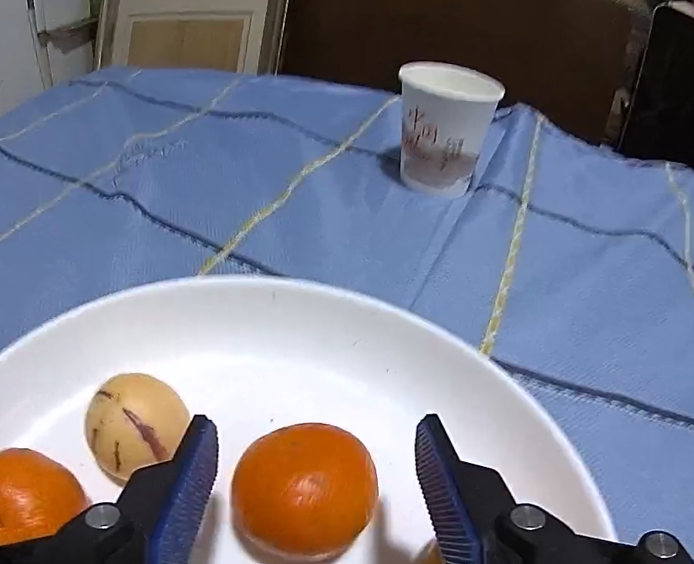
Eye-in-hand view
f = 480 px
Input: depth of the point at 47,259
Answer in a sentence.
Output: From the viewpoint of this photo, the point at 47,259 is 255mm away.
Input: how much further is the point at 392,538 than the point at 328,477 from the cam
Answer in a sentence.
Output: The point at 392,538 sits deeper in the scene than the point at 328,477, by 28mm.
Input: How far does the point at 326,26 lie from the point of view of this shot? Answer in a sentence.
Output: The distance between the camera and the point at 326,26 comes out to 1093mm.
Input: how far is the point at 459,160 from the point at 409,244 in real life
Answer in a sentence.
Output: The point at 459,160 lies at a distance from the point at 409,244 of about 75mm.
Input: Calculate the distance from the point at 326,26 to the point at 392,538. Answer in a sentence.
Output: Measured in 3D, the distance from the point at 326,26 to the point at 392,538 is 1204mm.
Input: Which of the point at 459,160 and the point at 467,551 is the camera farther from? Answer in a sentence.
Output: Seen from the camera, of the point at 459,160 and the point at 467,551 the further one is the point at 459,160.
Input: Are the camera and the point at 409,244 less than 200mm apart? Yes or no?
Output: No
